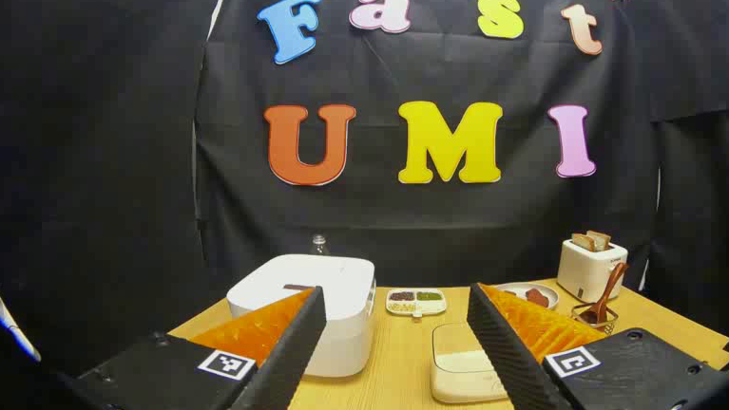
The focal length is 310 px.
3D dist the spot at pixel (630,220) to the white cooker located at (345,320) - 115.4cm
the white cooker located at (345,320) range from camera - 43.5cm
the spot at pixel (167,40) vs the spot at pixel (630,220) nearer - the spot at pixel (167,40)
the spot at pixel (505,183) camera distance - 96.1cm
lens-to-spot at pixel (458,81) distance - 92.2cm
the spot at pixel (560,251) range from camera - 98.0cm
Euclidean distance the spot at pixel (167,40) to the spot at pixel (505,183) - 132.4cm
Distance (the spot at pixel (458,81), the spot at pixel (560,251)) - 82.7cm
